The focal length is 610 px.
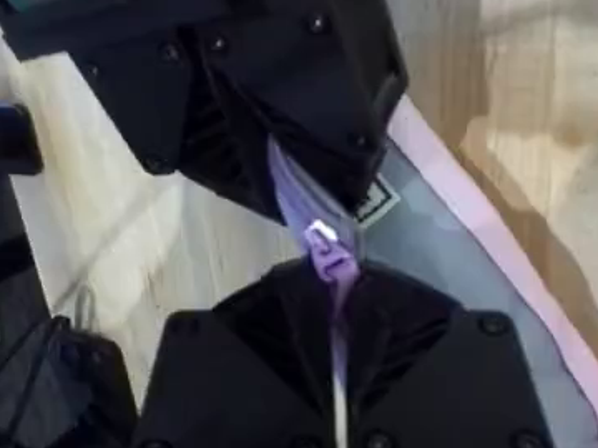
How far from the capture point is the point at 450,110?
0.841 feet

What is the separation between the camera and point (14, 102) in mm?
403

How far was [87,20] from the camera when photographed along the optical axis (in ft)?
0.513

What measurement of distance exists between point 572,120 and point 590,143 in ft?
0.038

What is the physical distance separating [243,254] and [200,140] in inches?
6.05

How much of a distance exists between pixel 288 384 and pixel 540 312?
0.444ft

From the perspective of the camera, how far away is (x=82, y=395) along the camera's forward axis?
459 mm

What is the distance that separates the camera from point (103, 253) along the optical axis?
16.19 inches

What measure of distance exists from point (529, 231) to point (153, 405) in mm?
180

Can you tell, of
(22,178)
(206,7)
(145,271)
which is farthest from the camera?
(22,178)

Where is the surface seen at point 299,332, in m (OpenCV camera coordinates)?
(0.000, 0.030, 0.165)

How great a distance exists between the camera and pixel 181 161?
20.5 centimetres

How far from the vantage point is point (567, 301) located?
0.258 m

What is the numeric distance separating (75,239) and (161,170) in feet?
0.792

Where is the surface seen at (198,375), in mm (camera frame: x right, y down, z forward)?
(-24, 37, 148)

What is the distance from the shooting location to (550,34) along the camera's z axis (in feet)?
0.742

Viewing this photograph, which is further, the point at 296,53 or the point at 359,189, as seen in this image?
the point at 359,189

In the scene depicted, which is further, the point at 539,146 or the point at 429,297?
the point at 539,146

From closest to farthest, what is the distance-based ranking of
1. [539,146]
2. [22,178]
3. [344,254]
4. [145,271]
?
1. [344,254]
2. [539,146]
3. [145,271]
4. [22,178]

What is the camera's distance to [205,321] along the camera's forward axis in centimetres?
16.4

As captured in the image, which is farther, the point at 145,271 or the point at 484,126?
the point at 145,271

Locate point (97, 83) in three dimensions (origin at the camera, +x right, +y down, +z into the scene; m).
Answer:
(-0.060, -0.042, 0.185)

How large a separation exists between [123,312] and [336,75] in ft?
1.020
